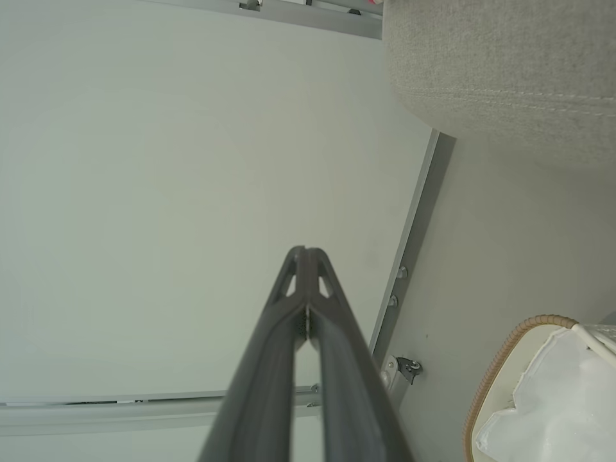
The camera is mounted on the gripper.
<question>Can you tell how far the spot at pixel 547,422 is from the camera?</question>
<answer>0.417 m</answer>
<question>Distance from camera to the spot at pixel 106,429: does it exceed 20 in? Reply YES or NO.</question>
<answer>YES</answer>
